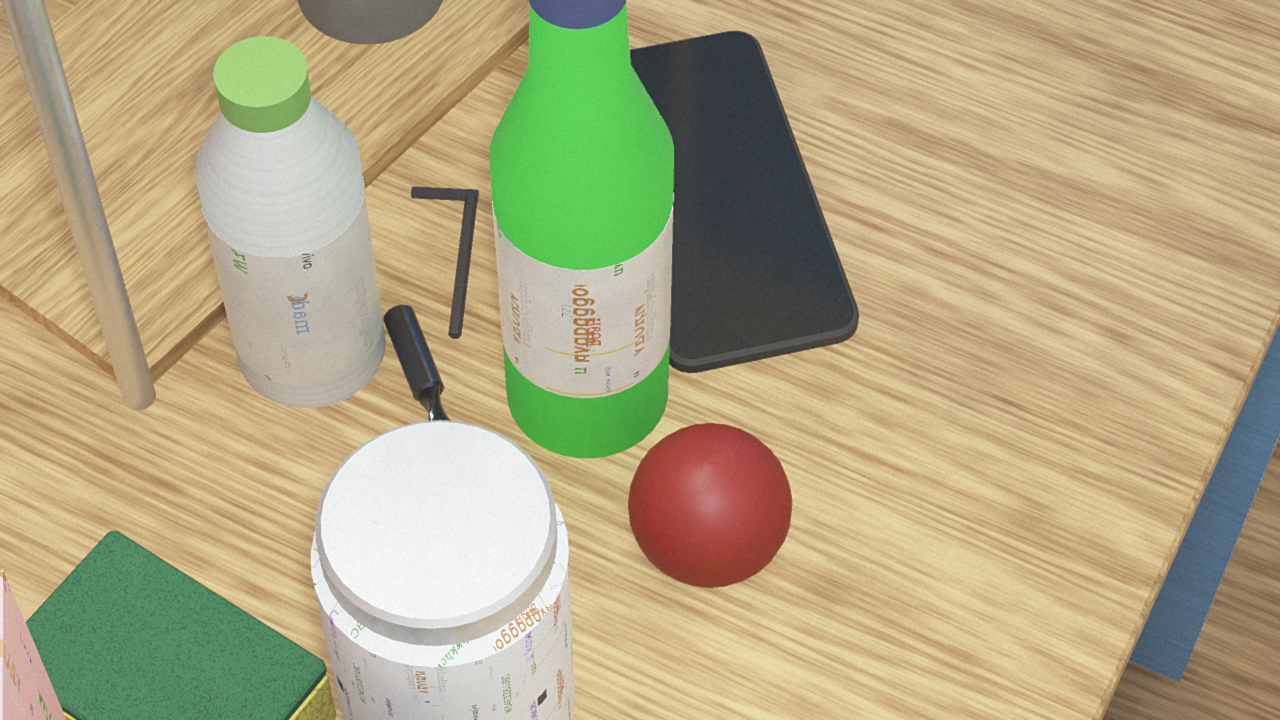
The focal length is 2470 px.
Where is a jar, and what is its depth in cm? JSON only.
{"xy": [444, 579], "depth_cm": 72.3}
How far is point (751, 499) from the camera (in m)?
0.828
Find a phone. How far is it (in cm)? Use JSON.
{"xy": [740, 211], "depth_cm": 95.1}
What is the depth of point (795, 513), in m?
0.884
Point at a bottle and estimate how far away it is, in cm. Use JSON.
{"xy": [289, 231], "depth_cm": 82.2}
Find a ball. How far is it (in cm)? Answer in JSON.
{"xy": [710, 505], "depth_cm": 82.4}
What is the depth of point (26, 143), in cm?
96.7
